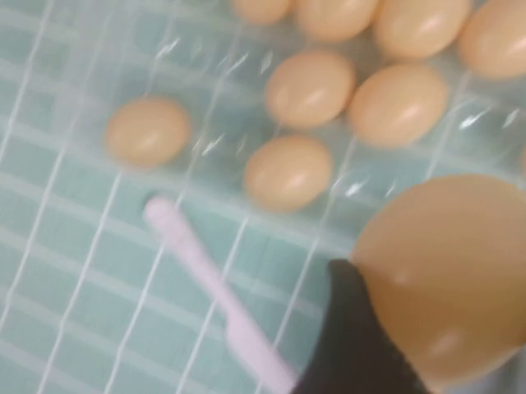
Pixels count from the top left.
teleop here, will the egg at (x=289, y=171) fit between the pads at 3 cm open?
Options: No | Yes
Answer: No
